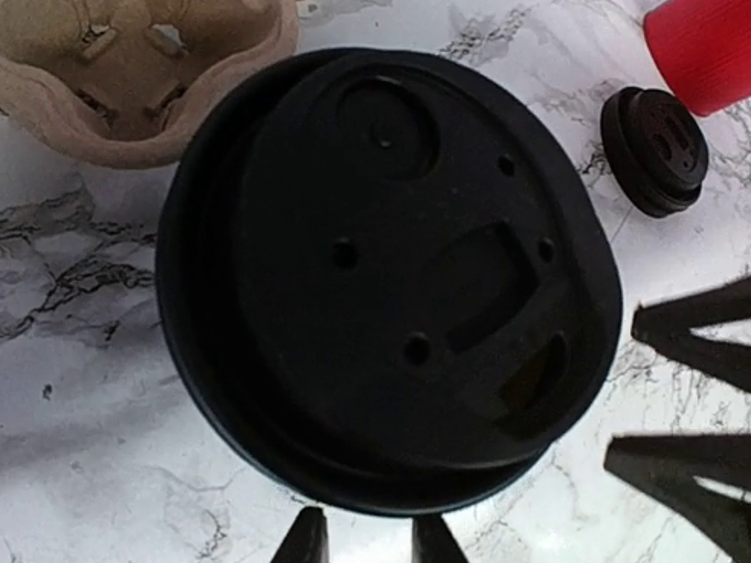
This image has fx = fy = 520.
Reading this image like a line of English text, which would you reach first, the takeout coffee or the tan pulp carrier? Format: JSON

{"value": "the tan pulp carrier"}

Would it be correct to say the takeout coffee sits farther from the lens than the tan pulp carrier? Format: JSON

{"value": "no"}

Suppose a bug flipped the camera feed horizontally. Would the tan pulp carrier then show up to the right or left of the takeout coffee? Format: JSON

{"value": "right"}

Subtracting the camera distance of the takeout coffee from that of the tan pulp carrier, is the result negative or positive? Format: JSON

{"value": "positive"}

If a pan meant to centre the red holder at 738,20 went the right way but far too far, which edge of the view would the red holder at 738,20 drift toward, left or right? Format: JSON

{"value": "left"}

